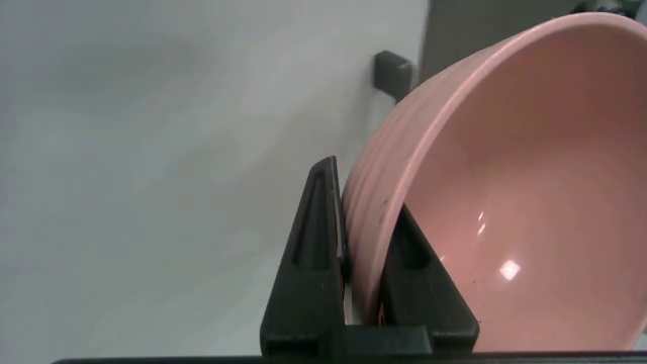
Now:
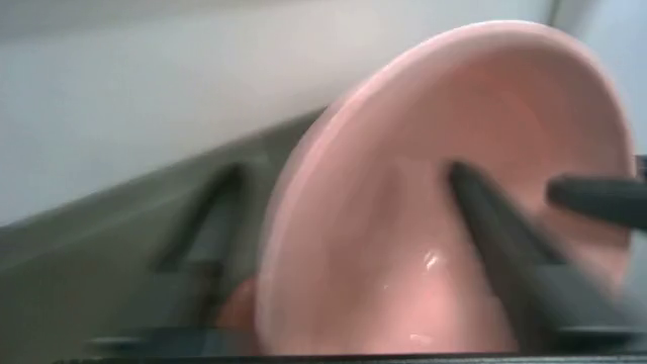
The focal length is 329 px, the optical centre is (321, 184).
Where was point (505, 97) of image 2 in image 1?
out of view
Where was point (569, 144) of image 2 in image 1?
out of view
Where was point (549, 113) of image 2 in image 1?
out of view
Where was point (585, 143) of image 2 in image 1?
out of view
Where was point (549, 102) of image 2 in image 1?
out of view
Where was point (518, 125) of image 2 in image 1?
out of view
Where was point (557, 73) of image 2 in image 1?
out of view
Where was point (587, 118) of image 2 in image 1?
out of view
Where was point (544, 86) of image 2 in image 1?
out of view
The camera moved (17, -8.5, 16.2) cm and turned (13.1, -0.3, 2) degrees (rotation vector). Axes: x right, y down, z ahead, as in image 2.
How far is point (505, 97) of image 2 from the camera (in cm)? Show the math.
Same point in image 1: out of view, so can't triangulate
Depth by eye ≈ 14.7 cm
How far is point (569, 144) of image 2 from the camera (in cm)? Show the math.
Same point in image 1: out of view, so can't triangulate
Depth by eye ≈ 15.6 cm
